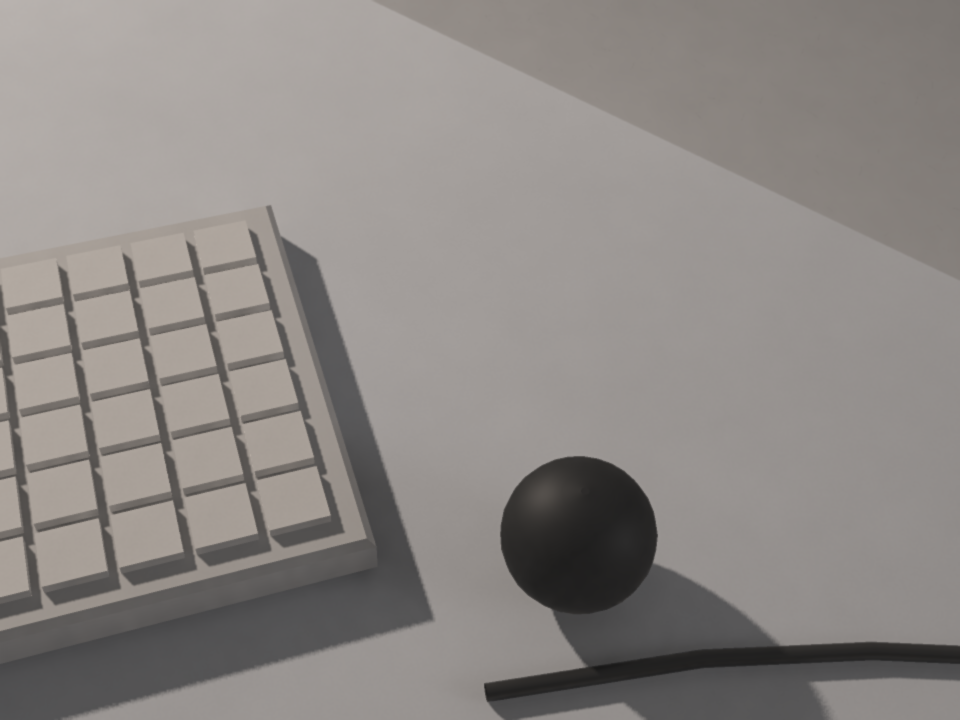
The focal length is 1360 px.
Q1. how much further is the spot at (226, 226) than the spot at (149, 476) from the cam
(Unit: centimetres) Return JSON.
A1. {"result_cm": 6}

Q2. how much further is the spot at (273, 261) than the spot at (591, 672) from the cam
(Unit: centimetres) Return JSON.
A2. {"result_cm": 7}

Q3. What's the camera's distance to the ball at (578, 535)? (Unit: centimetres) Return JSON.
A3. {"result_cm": 32}

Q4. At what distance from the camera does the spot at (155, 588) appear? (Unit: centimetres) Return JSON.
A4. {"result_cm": 34}

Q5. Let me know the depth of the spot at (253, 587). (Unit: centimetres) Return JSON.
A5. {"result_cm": 35}

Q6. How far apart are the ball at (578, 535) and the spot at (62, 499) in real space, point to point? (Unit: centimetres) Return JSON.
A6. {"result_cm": 13}

